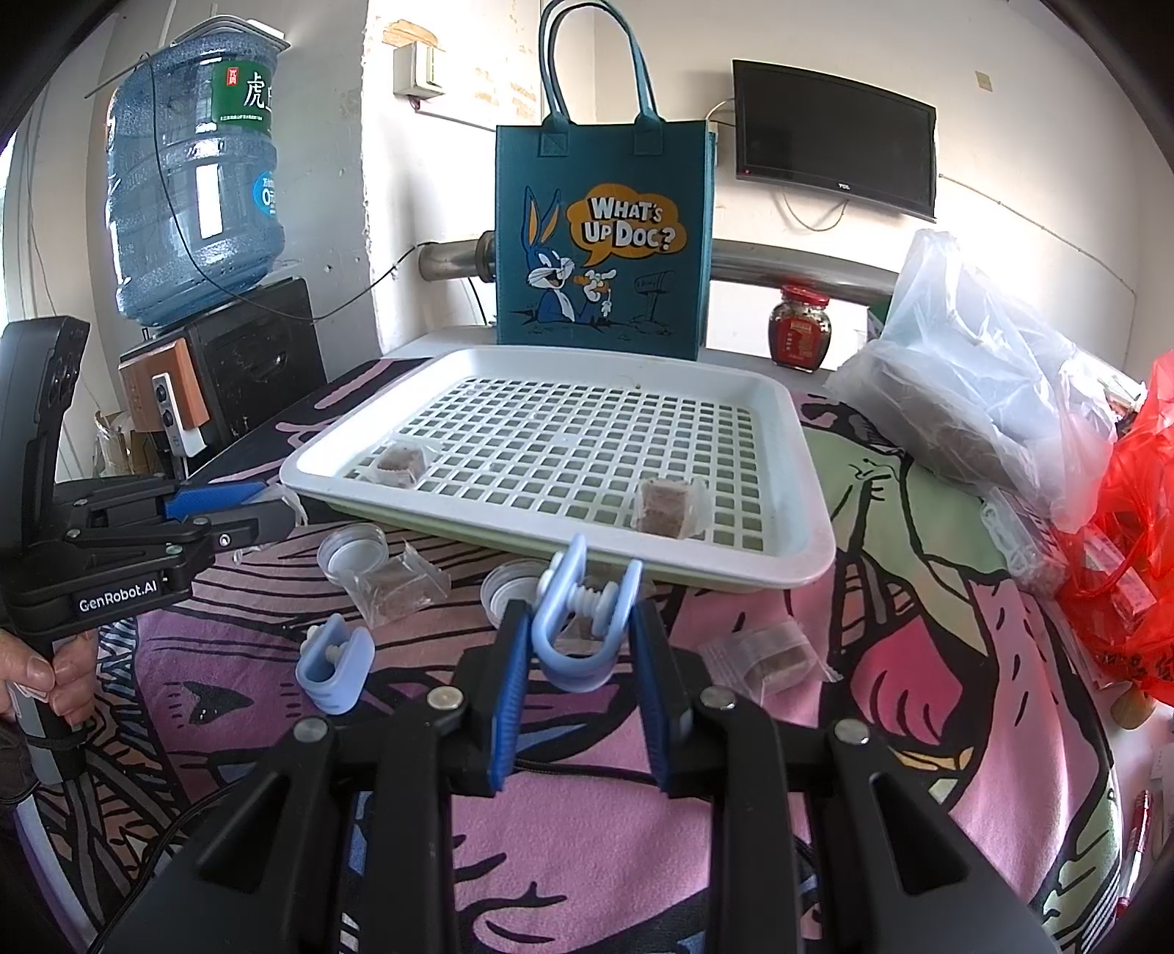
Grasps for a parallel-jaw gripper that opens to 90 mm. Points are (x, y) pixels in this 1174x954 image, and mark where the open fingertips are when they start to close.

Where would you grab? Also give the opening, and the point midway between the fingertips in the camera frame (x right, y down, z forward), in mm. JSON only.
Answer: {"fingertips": [[299, 653], [387, 687]], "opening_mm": 50, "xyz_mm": [-102, 74, 160]}

